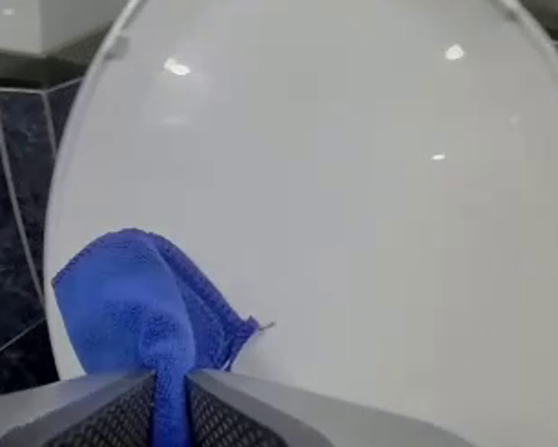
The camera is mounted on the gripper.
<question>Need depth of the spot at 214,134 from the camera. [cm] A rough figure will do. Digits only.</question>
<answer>14</answer>
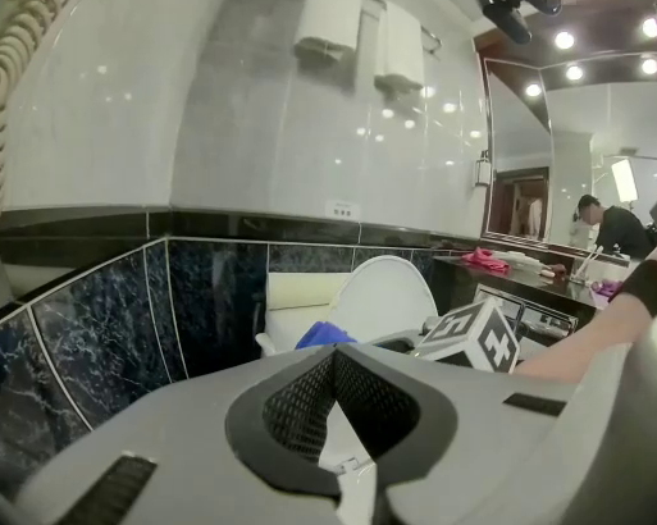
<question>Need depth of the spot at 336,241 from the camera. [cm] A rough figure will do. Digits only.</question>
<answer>50</answer>
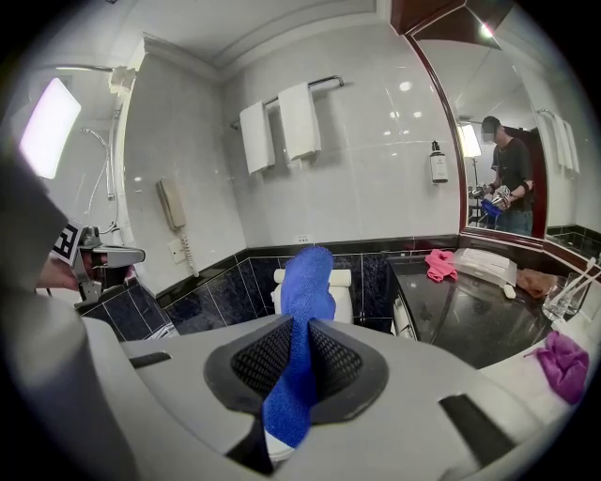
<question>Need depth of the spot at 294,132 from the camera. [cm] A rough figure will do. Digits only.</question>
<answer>49</answer>
